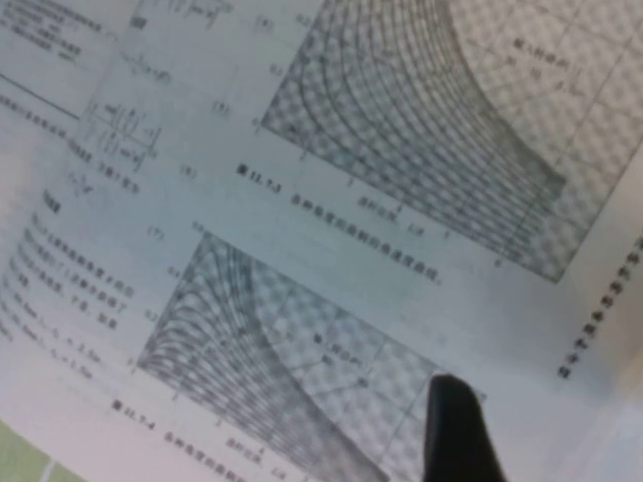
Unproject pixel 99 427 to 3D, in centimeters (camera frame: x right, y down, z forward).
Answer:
(-5.9, 4.9, 16.3)

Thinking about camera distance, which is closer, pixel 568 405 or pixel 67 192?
pixel 568 405

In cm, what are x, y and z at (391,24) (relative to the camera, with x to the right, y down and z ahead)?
(1.7, -5.3, 15.4)

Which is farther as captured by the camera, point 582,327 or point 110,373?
point 110,373

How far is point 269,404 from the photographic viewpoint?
155 mm

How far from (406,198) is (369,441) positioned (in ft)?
0.20

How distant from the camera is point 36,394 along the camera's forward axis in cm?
16.9

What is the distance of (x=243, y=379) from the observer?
0.16 meters

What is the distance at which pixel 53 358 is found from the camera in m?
0.17

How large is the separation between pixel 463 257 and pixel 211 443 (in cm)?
7.9

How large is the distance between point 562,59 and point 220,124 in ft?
0.28

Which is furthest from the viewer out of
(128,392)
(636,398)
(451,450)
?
(128,392)

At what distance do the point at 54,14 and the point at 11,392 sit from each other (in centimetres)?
11.2

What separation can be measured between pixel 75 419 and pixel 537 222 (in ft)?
0.42

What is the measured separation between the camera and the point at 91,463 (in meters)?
0.16

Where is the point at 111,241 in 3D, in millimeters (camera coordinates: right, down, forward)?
(-57, 0, 166)

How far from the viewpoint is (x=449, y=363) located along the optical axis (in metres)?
0.15

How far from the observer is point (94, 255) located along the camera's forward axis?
16.8 cm

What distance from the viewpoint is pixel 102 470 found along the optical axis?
16.2cm

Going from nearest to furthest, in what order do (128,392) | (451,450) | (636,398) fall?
(451,450) → (636,398) → (128,392)

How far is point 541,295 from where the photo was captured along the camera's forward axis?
14.3 centimetres

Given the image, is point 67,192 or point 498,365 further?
point 67,192

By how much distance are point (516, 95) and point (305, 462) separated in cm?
10.2
